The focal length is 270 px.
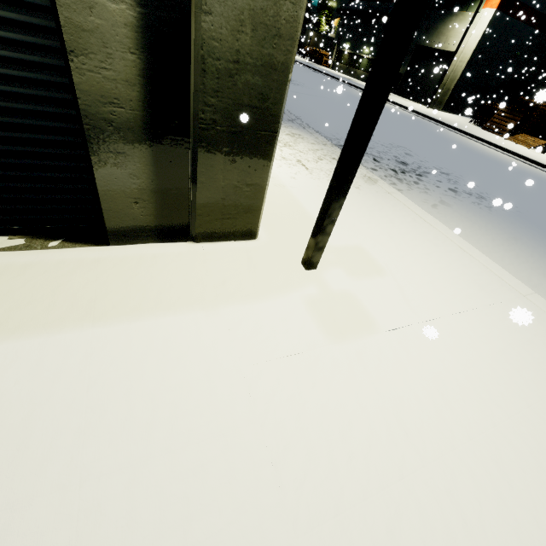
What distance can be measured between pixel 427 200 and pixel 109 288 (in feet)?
27.2

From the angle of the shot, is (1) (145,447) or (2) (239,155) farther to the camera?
(2) (239,155)

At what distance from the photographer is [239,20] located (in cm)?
238

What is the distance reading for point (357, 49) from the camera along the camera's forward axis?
36.0 metres

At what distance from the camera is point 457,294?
166 inches

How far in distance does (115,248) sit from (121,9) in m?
2.31

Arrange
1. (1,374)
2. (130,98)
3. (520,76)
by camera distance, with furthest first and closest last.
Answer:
(520,76)
(130,98)
(1,374)

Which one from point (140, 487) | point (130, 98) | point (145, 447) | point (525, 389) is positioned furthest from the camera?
point (525, 389)

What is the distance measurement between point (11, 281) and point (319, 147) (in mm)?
8307

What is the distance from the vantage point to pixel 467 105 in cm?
2800

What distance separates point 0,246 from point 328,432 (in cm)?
415

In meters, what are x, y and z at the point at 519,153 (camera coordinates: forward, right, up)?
(16.83, 15.17, 7.34)

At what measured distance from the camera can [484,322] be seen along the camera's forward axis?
386cm

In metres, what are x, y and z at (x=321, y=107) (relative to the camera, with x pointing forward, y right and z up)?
(15.87, 2.80, 9.64)

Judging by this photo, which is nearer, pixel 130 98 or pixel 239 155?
pixel 130 98

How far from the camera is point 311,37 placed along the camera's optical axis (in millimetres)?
48406

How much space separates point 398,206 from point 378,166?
3688 millimetres

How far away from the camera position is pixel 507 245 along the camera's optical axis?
22.1 feet

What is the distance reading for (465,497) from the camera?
7.12 ft

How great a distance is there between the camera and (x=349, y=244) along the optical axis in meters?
4.66

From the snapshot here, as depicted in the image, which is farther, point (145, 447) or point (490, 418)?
point (490, 418)

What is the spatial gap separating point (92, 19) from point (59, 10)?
22 centimetres

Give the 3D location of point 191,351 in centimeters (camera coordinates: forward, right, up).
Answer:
(259, -77, -75)
